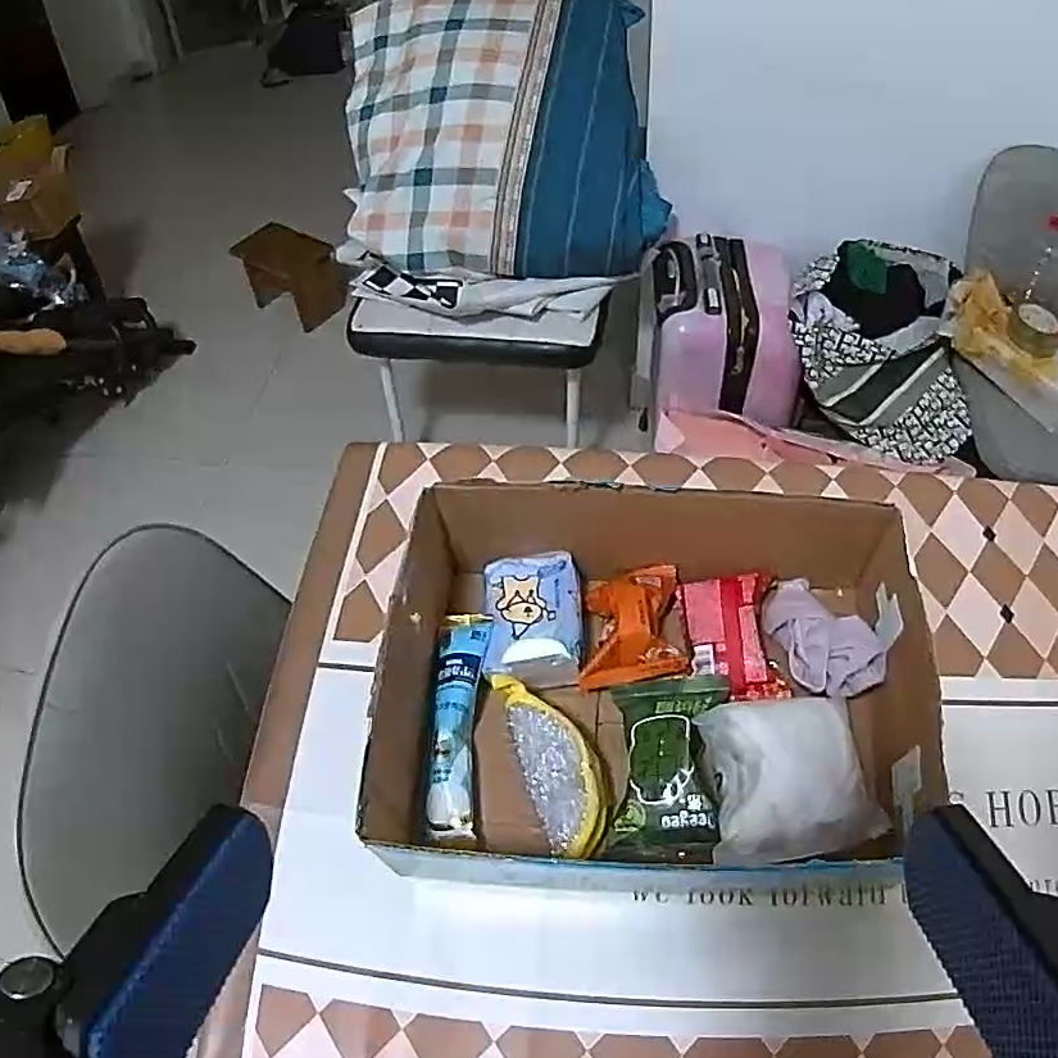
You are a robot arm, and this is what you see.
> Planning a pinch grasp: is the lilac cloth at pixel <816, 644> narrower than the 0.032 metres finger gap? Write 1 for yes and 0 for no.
0
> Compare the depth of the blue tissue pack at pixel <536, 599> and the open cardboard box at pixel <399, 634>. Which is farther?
The blue tissue pack.
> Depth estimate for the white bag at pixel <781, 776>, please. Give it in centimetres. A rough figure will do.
Approx. 44 centimetres.
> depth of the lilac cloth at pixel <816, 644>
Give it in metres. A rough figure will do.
Approx. 0.50 metres.
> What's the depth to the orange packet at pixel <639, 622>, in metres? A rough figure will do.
Approx. 0.51 metres.
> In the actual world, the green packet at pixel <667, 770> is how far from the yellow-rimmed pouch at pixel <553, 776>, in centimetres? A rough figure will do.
Approx. 7 centimetres.
